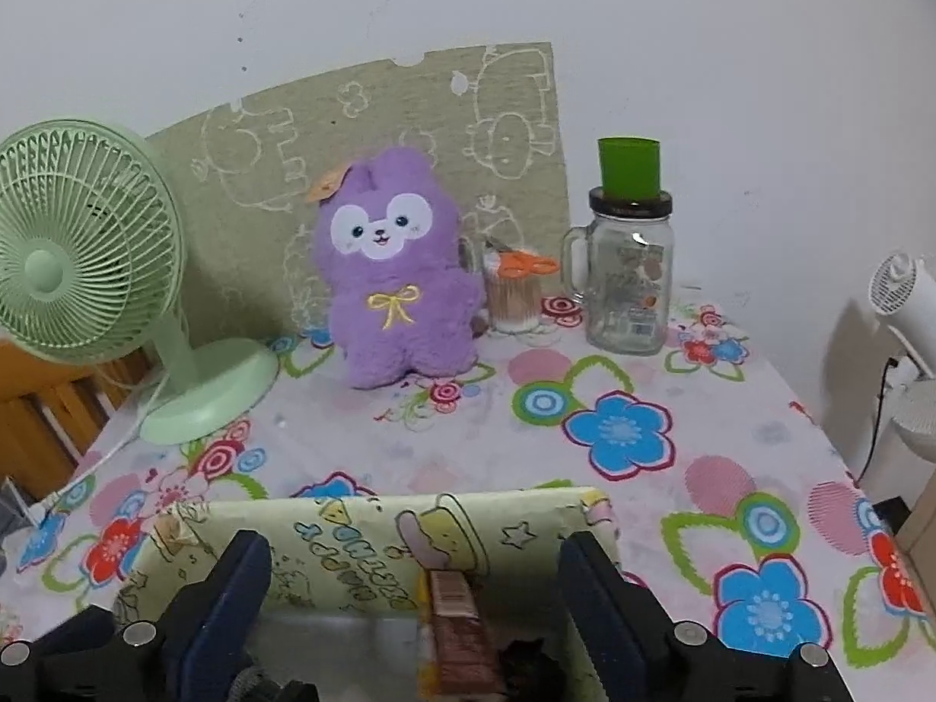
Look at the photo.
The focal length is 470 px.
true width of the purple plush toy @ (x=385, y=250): 11.8 cm.
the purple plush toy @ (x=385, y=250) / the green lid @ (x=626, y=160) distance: 21.2 cm.
